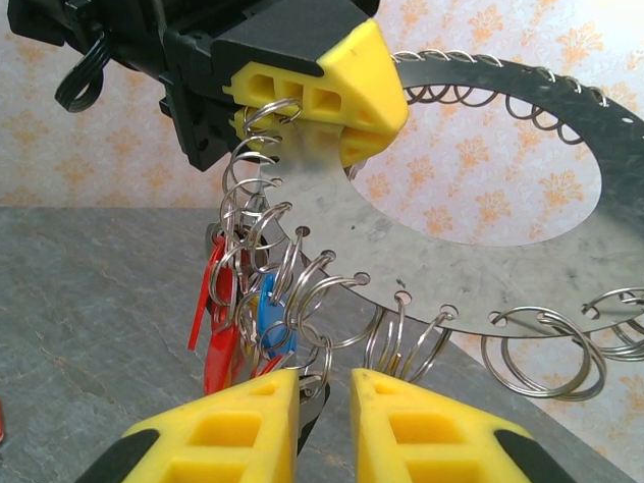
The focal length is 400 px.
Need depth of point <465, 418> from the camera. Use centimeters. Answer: 6.7 centimeters, roughly.
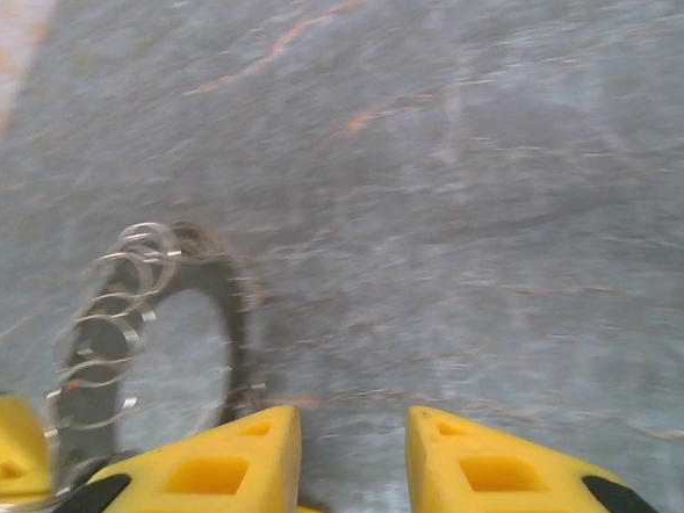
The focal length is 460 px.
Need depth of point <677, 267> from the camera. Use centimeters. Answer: 17.7 centimeters, roughly.
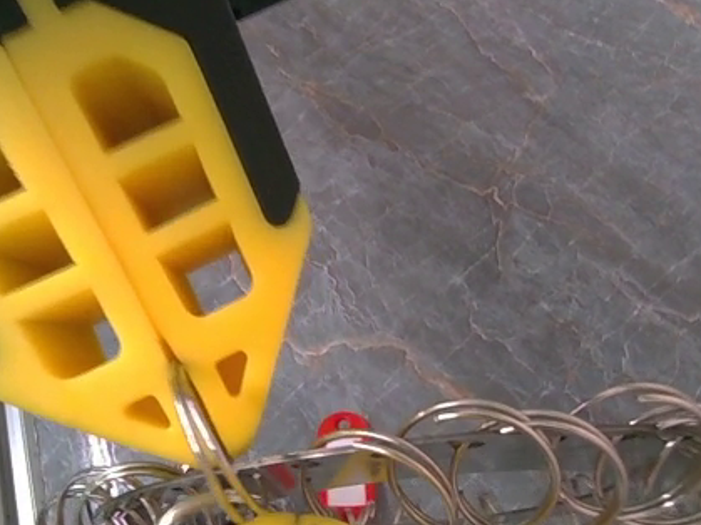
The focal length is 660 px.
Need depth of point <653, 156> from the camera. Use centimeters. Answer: 32.9 centimeters, roughly.
